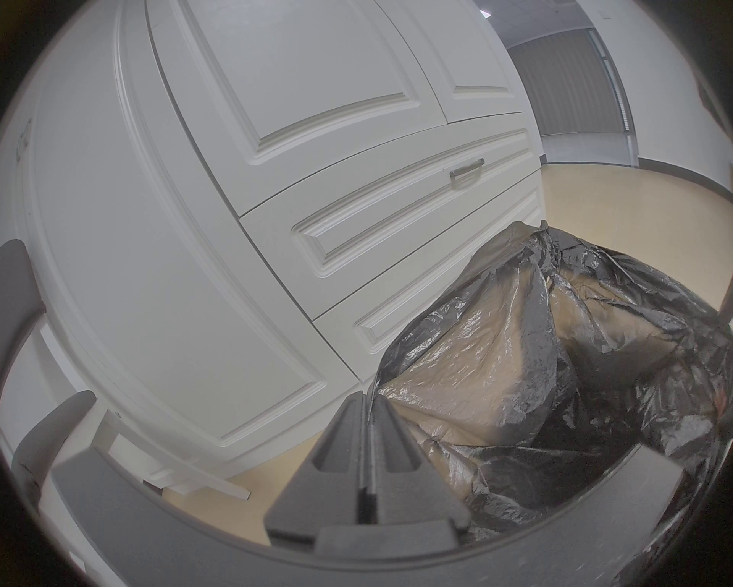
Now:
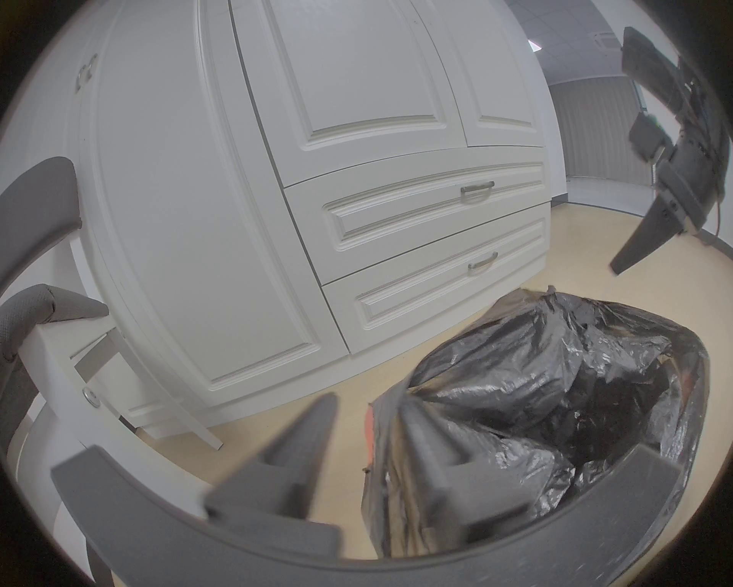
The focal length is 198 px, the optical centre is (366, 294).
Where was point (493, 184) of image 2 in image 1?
[482, 161]
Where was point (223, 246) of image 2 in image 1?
[188, 302]
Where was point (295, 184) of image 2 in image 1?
[252, 209]
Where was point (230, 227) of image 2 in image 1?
[189, 279]
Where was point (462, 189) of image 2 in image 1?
[451, 174]
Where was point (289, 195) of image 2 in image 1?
[248, 224]
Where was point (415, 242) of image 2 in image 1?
[409, 246]
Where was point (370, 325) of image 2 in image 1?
[375, 347]
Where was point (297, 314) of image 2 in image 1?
[292, 356]
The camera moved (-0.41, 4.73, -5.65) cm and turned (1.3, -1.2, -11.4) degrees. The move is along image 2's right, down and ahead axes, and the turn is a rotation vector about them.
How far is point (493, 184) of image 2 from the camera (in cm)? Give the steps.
Same point in image 1: (482, 161)
Lens distortion: too large to triangulate
Estimated depth ≈ 38.0 cm
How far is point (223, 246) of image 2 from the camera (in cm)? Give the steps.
Same point in image 1: (188, 302)
Lens distortion: too large to triangulate
Estimated depth ≈ 28.3 cm
